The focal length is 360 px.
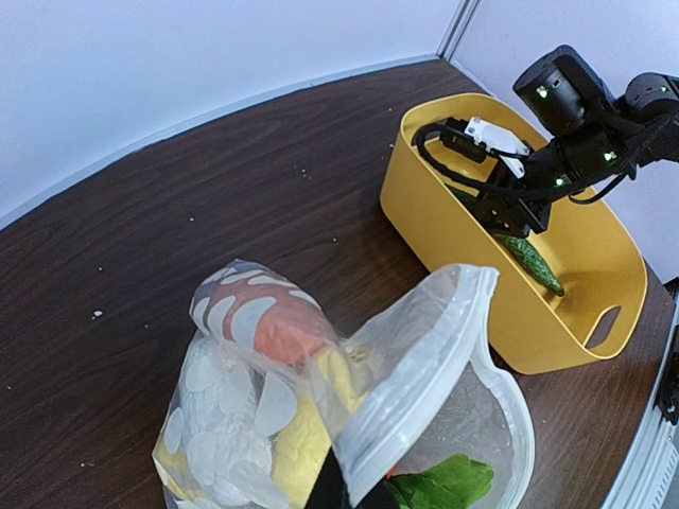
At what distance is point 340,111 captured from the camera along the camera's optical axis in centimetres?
48.4

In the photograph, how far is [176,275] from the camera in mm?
319

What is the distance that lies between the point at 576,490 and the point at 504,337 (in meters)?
0.22

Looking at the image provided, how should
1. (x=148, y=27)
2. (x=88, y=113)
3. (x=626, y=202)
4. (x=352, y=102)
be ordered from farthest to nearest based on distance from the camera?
(x=626, y=202), (x=352, y=102), (x=88, y=113), (x=148, y=27)

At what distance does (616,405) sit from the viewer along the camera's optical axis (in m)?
0.36

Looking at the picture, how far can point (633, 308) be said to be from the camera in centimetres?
29.4

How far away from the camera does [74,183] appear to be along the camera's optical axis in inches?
13.21

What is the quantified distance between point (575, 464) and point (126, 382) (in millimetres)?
479

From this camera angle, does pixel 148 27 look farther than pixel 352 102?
No

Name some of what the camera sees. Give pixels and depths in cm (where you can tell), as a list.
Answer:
- yellow basket (446, 228): 31.2 cm
- zip-top bag (223, 403)
- zipper (456, 308)

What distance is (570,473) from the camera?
1.005ft

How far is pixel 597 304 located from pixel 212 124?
53.7 cm

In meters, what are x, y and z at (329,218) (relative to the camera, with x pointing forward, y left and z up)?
(0.389, 0.021, 0.051)

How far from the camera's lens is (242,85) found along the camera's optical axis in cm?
45.0

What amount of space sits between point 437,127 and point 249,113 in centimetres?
25.2

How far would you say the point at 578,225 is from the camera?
0.39 metres

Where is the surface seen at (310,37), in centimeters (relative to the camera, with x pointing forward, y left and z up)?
(45.6, 5.6, 33.9)

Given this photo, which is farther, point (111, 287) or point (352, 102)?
point (352, 102)
